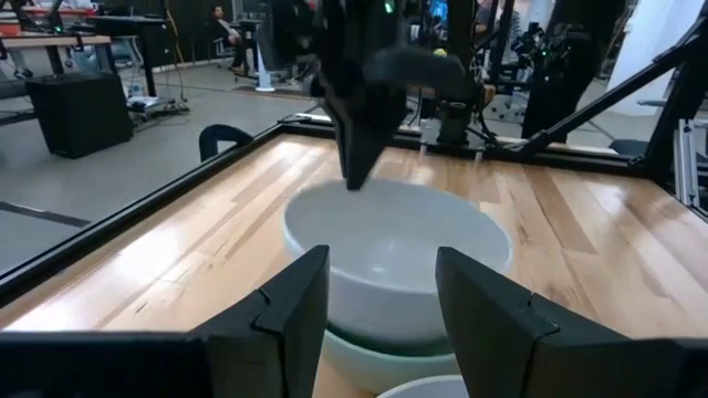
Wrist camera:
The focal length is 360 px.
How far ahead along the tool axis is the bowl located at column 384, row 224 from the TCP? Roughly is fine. 17 centimetres.
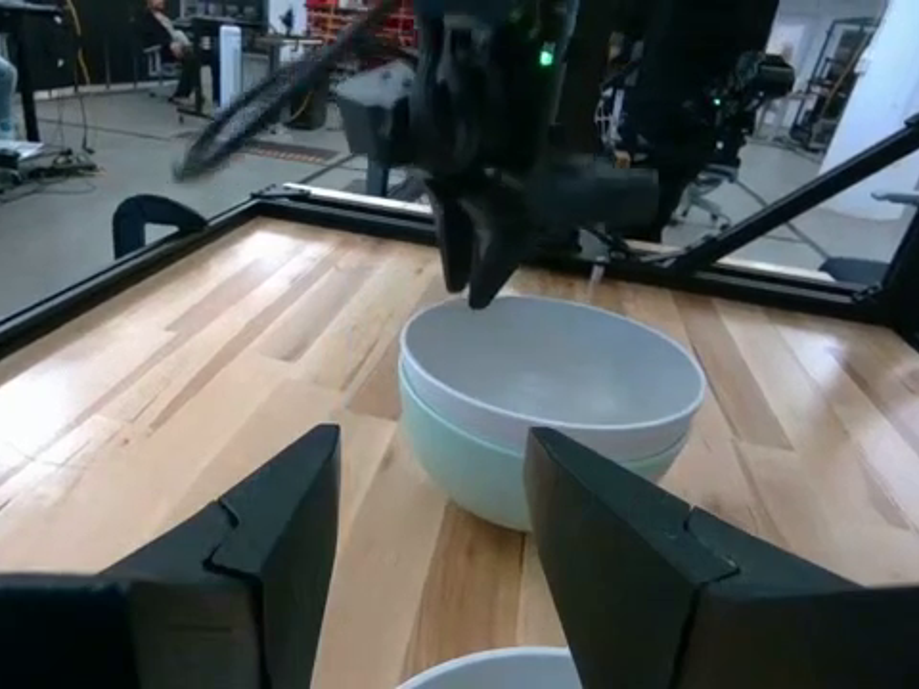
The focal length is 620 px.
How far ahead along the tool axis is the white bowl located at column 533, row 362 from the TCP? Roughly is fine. 24 centimetres.
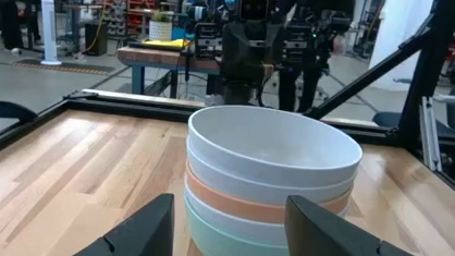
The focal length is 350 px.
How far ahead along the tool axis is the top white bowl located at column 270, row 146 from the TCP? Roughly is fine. 25 centimetres.
